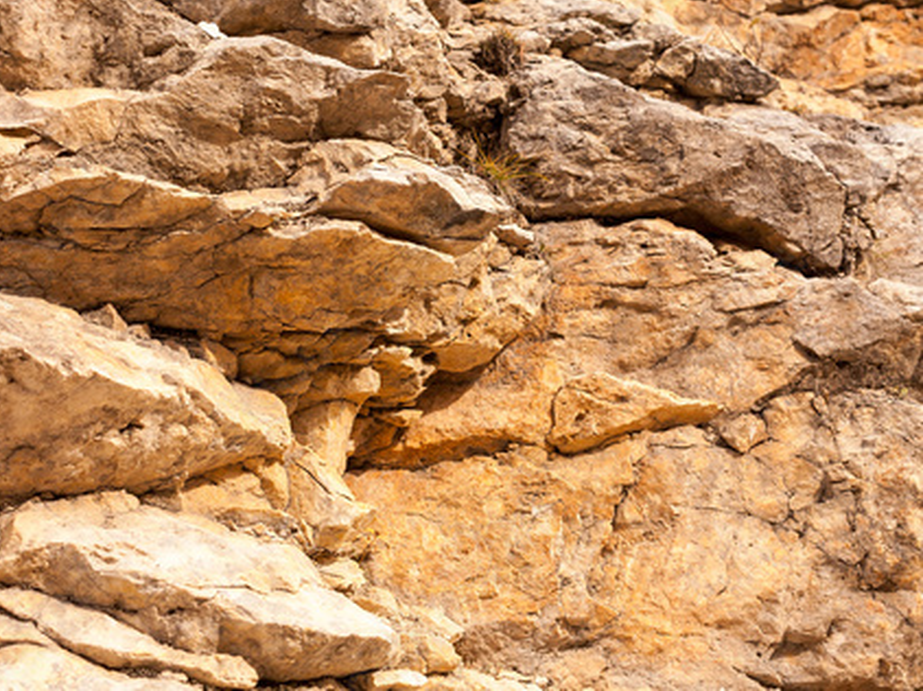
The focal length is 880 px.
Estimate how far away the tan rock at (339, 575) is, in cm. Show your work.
Endpoints: (319, 573), (364, 573)
Real size ≈ 32.6 cm
Apparent size = 364 - 319 = 45 px
Distance from the camera = focal length · real size / apparent size = 880 · 32.6 / 45 = 637.5 cm
